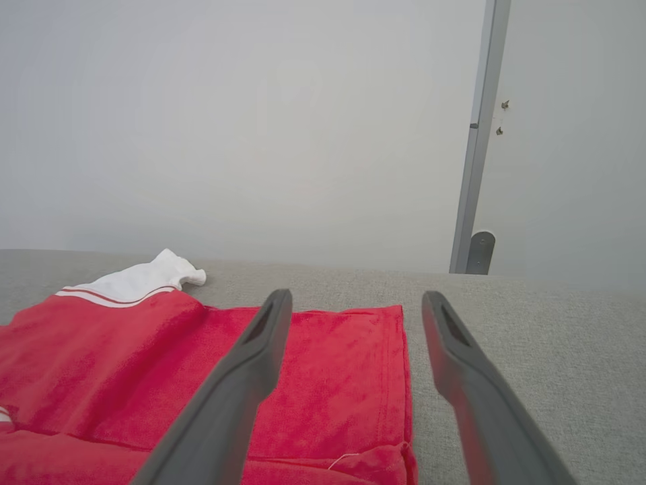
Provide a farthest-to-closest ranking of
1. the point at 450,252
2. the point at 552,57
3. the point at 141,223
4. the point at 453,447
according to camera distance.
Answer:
the point at 141,223 > the point at 450,252 > the point at 552,57 > the point at 453,447

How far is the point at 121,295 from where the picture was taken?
1.268ft

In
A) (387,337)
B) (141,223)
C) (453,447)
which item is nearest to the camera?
(453,447)

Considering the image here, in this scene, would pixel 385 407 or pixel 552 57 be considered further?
pixel 552 57

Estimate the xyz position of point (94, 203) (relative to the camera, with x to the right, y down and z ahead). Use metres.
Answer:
(-0.483, -0.084, 0.748)

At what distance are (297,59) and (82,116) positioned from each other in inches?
16.75

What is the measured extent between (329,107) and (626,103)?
44.4 centimetres

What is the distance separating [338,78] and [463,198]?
0.275m

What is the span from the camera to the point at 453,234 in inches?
22.16

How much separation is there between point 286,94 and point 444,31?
0.230m

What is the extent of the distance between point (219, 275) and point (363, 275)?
0.170 metres

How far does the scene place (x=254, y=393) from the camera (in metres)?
0.078

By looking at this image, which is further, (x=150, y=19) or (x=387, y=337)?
(x=150, y=19)

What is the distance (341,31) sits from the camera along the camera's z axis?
43.3 centimetres

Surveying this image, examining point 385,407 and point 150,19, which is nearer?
point 385,407

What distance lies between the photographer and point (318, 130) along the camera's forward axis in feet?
1.705

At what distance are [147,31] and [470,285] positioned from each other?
0.565m

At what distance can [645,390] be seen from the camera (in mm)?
233

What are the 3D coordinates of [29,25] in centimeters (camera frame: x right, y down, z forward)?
(-46.5, -34.3, 54.5)

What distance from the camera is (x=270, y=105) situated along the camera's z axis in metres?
0.519

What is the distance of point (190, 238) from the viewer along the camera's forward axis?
0.735 meters

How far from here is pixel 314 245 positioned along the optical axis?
0.657 m

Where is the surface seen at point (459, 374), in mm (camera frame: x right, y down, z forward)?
(33, 32, 78)
